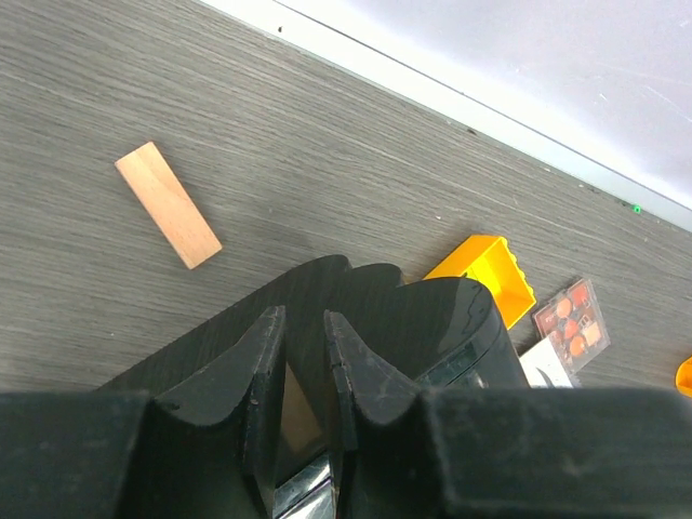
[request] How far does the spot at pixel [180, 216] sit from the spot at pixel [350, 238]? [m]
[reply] Around 0.121 m
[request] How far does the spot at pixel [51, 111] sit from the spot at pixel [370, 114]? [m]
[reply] Around 0.202 m
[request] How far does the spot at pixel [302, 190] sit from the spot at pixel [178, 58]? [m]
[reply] Around 0.111 m
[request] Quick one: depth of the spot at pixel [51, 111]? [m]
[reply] Around 0.248 m
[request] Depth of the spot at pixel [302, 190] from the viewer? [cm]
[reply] Around 31.7 cm
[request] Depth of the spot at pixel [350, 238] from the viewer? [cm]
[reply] Around 33.6 cm
